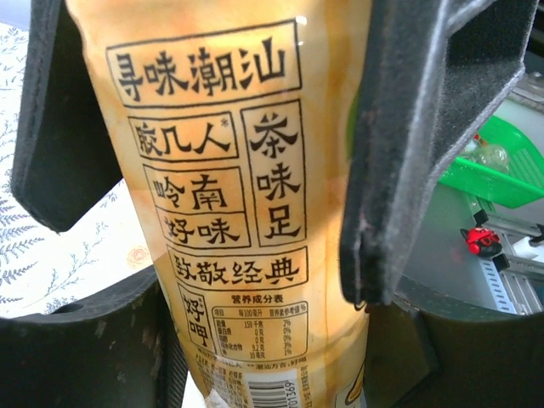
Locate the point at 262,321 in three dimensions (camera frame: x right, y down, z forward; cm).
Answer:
(-0.1, 2.6, 7.5)

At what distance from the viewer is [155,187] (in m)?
0.06

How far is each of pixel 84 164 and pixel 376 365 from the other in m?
0.09

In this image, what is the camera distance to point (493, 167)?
2.390ft

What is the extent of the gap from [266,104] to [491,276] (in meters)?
0.73

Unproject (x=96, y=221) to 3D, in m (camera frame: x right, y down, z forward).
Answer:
(-0.222, 0.022, 0.427)

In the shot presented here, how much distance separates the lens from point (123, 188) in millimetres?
467

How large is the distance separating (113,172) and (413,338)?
3.04 inches

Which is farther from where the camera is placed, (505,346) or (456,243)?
(456,243)

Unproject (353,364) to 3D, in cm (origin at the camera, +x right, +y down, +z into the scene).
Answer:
(2.4, 4.5, 9.3)

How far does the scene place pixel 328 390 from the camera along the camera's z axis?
9.1 cm

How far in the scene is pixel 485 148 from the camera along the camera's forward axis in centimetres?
74.7

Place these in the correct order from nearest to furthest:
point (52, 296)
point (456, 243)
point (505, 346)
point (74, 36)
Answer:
point (505, 346) → point (74, 36) → point (52, 296) → point (456, 243)

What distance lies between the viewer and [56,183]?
0.07m

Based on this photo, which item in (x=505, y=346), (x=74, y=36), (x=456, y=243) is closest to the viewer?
(x=505, y=346)

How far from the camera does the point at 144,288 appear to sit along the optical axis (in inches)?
3.48

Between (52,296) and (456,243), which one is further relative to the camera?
(456,243)

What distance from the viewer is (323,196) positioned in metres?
0.06

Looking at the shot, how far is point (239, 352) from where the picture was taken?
0.262 feet

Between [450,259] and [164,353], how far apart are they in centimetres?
64.2

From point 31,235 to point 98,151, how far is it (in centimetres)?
39.7

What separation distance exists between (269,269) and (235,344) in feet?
0.08

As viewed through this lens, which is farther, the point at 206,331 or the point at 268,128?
the point at 206,331
